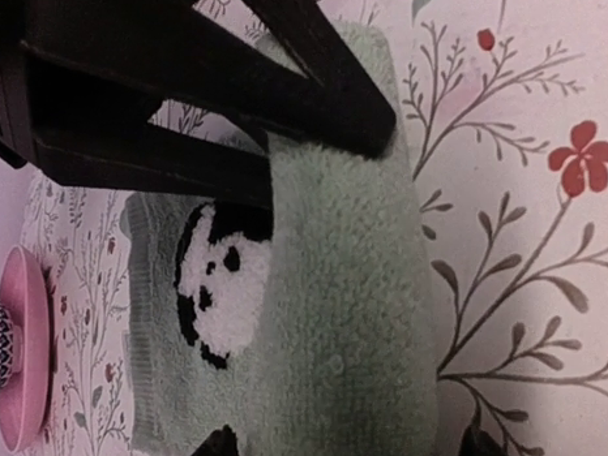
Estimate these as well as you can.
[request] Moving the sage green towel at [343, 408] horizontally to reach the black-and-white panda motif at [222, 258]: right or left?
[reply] Left.
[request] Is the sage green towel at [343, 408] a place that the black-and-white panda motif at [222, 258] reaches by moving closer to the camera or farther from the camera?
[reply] Closer.
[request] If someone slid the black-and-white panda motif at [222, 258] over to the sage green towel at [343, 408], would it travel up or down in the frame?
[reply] Down.
